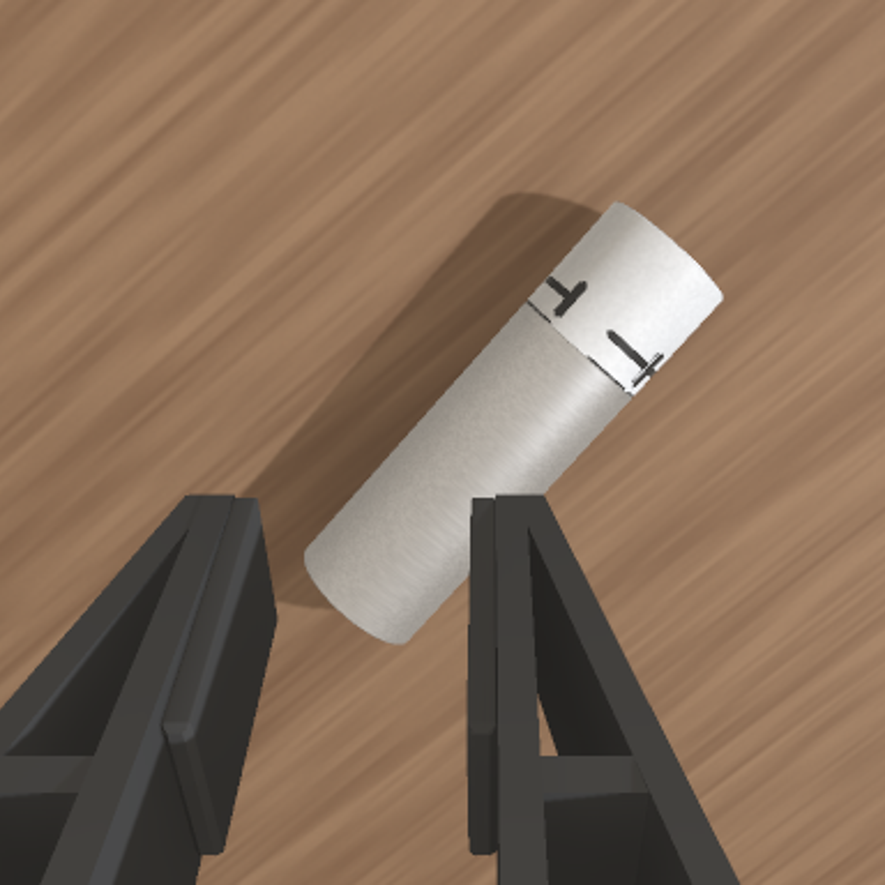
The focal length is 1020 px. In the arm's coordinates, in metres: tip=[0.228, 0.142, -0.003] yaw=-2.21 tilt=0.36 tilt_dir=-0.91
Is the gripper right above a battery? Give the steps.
Battery: pixel (512, 420)
Going straight down, the gripper lands at: (375, 378)
Offset right in the picture ≈ 0.019 m
Offset up in the picture ≈ -0.002 m
Picture right, in the arm's axes = (cos(yaw), sin(yaw)) = (cos(-2.21), sin(-2.21)) = (-0.597, -0.803)
Picture up, in the arm's axes = (-sin(yaw), cos(yaw)) = (0.803, -0.597)
Move = offset right × picture right + offset up × picture up = 0.019 × (-0.597, -0.803) + (-0.002) × (0.803, -0.597) = (-0.013, -0.014) m
New position = tip + move = (0.228, 0.142) + (-0.013, -0.014) = (0.215, 0.128) m
Distance to move = √((-0.013)² + (-0.014)²) = 0.019 m
Lined up (within 0.02 m)? 0.019 < 0.02, so yes
